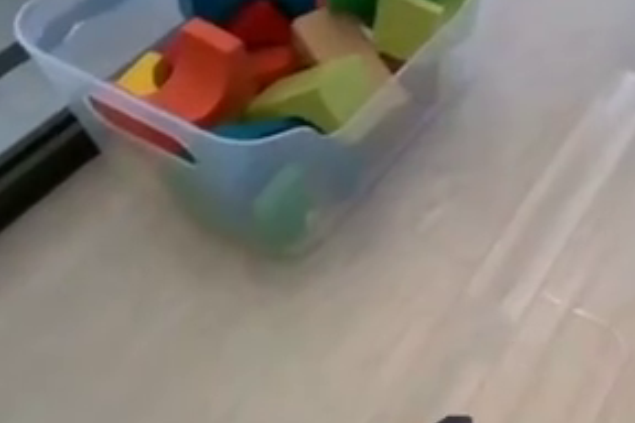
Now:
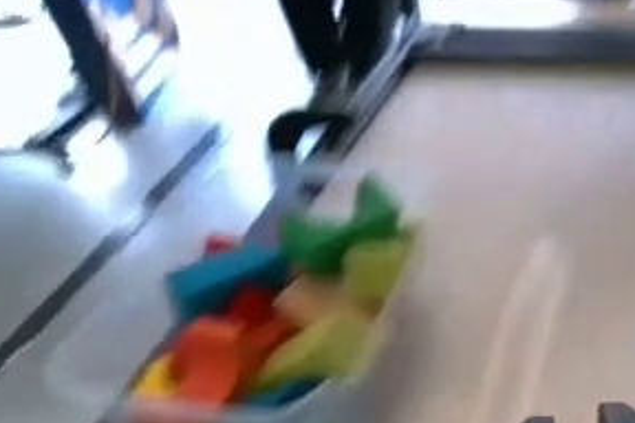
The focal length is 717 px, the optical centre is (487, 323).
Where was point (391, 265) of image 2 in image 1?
[428, 20]
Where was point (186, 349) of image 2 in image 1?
[176, 50]
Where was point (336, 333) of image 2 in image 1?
[343, 79]
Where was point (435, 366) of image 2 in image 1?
[446, 153]
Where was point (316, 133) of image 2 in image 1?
out of view
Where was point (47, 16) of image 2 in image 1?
out of view
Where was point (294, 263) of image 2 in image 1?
out of view
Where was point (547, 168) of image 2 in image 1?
out of view
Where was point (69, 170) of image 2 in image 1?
out of view
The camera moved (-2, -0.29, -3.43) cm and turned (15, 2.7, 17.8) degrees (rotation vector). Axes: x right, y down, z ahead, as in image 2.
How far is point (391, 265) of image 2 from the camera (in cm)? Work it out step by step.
Match in image 1: (428, 20)
Lens distortion: small
Without the rotation = (428, 20) rotated by (-15, -2.7, -17.8) degrees = (342, 254)
Parallax in x = 342 − 391 = -49 px
Pixels from centre = 342 − 487 = -145 px
Depth = (focal length × move right − pixels from centre × move ahead) / parallax = (717 × (-2) − (-145) × (-3.43)) / (-49) = (-1434 − 497.35) / (-49) = -1931.35 / (-49) = 39.4 cm
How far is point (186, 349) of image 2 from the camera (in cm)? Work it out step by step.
Match in image 1: (176, 50)
Lens distortion: small
Without the rotation = (176, 50) rotated by (-15, -2.7, -17.8) degrees = (111, 351)
Parallax in x = 111 − 186 = -75 px
Pixels from centre = 111 − 487 = -376 px
Depth = (focal length × move right − pixels from centre × move ahead) / parallax = (717 × (-2) − (-376) × (-3.43)) / (-75) = (-1434 − 1289.68) / (-75) = -2723.68 / (-75) = 36.3 cm
